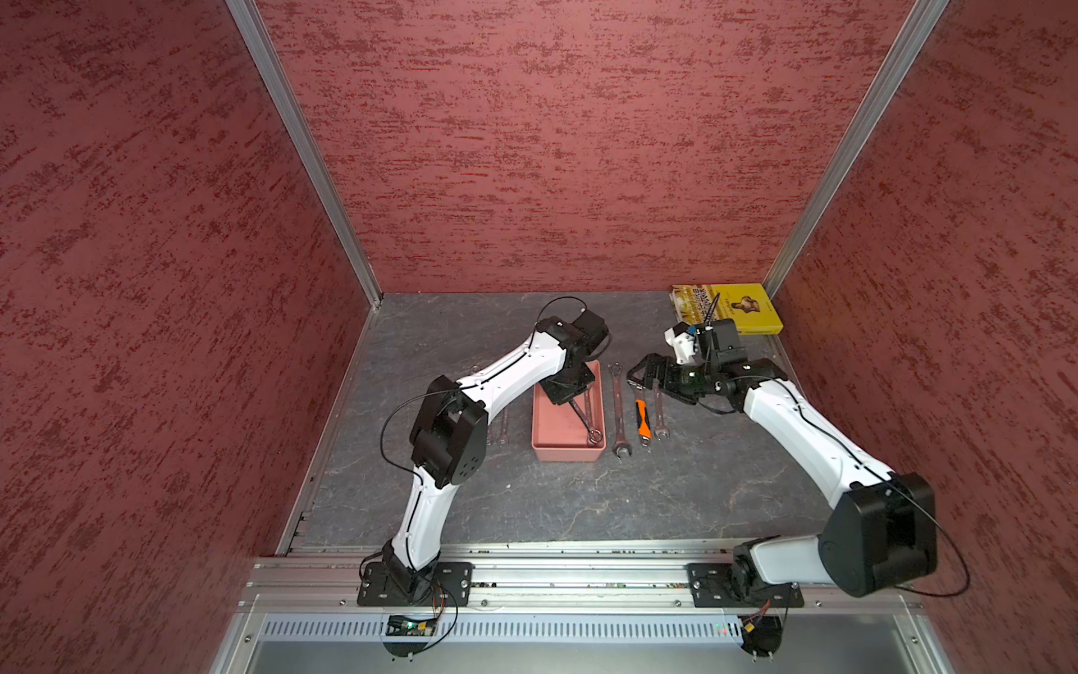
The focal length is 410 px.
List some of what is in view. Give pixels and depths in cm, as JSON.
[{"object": "orange handled adjustable wrench", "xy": [643, 422], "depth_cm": 96.0}, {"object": "small wrench right of orange", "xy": [661, 434], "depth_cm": 94.6}, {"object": "long silver combination wrench", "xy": [621, 447], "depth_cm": 91.9}]
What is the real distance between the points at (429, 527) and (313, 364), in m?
0.559
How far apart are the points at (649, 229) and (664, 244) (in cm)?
7.0
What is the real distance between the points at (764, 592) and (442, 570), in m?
0.573
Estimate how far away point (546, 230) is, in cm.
108.9
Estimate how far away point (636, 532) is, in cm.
81.9
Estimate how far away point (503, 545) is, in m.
0.815
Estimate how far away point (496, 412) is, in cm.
56.6
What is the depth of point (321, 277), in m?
0.988
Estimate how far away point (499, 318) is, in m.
1.182
